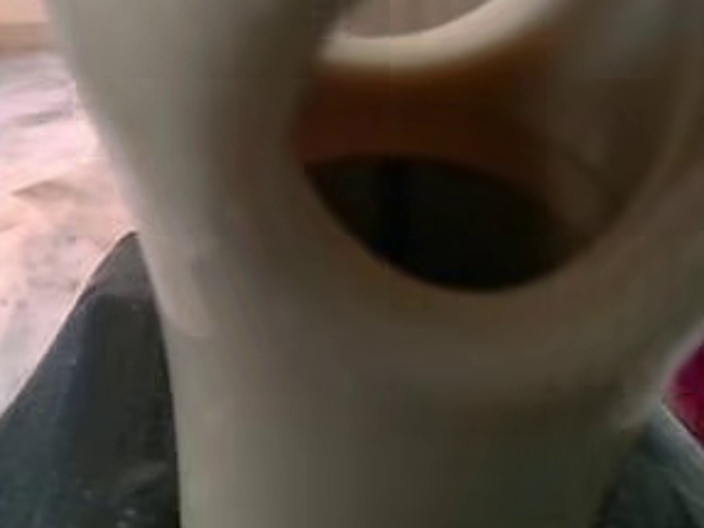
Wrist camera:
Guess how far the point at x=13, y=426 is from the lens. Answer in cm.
approximately 8.4 cm
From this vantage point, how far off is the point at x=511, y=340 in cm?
approximately 5.7 cm
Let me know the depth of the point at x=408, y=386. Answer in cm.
approximately 5.7 cm
